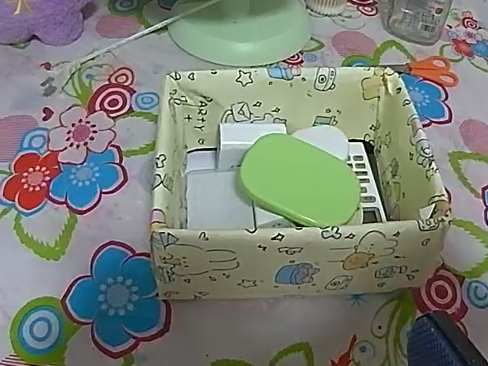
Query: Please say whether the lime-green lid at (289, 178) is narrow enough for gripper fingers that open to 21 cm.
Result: Yes.
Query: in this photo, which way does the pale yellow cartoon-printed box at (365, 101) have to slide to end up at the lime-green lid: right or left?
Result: Left.
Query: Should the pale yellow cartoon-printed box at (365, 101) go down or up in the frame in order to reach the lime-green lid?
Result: Down.
